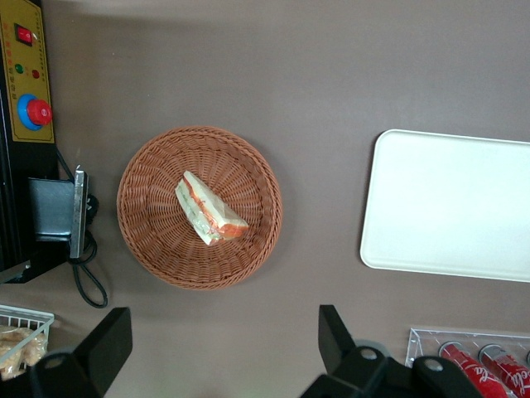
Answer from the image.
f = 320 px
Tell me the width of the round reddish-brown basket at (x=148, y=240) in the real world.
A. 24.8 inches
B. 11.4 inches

B.

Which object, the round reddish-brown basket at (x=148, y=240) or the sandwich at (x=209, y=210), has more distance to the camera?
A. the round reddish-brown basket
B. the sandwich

A.

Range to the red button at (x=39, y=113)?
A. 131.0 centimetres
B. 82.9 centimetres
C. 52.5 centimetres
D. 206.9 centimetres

C.

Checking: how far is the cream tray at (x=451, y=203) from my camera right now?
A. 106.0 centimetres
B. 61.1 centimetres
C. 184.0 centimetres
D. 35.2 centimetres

B.

